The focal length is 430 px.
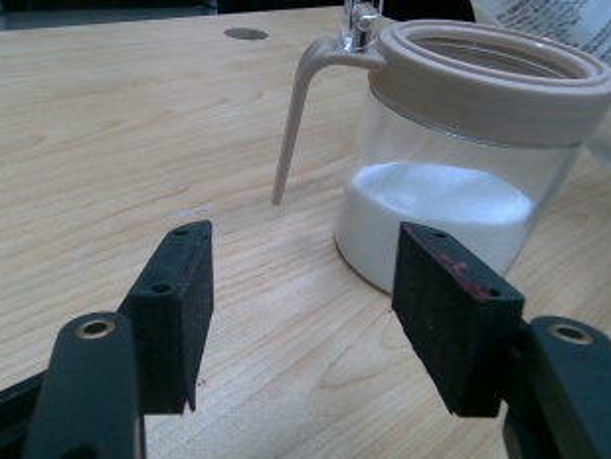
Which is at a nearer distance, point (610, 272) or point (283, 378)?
point (283, 378)

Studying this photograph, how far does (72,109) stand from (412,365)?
0.27 metres

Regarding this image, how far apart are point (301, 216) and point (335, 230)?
22 millimetres

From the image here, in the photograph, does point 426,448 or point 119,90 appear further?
point 119,90

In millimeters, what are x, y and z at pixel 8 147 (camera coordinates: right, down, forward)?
(-172, -48, 232)

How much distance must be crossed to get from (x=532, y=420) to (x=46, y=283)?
16.6 cm

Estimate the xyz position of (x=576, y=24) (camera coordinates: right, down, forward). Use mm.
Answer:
(128, -98, 218)

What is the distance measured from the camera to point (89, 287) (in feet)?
0.53

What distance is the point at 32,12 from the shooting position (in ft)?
4.32

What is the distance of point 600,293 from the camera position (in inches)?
8.13

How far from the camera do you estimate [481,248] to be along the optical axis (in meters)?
0.17

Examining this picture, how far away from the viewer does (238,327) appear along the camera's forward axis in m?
0.16

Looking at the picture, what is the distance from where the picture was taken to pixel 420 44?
0.18 meters

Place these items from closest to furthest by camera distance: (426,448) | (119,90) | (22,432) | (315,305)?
(22,432)
(426,448)
(315,305)
(119,90)

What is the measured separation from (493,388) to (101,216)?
0.597 ft

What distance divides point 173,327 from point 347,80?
1.189 ft

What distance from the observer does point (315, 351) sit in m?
0.16

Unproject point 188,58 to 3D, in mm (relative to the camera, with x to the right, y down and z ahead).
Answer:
(-108, -158, 388)

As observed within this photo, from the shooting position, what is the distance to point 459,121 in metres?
0.14

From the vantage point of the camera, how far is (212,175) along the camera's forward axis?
239 millimetres

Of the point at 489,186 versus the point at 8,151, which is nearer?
the point at 489,186

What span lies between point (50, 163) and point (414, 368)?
211 mm

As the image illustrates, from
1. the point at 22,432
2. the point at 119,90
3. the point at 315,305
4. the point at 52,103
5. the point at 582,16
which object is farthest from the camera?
the point at 119,90
